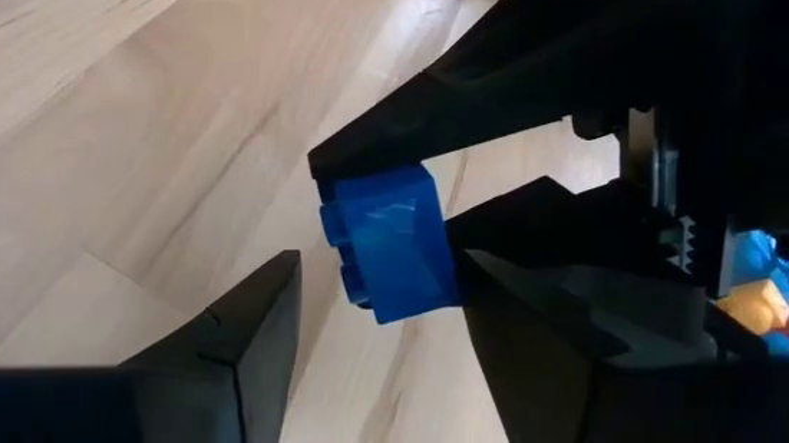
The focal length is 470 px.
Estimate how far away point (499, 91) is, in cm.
9.1
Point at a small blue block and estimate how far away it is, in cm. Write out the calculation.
Location: (382, 220)
Endpoints: (373, 175), (404, 317)
Apparent size = sqrt((404 - 373)**2 + (317 - 175)**2) = 145 px
True size ~ 3.1 cm
Depth = focal length * true size / apparent size = 470 * 3.1 / 145 = 10.0 cm
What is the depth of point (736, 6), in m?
0.08
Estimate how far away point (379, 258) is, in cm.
9.6
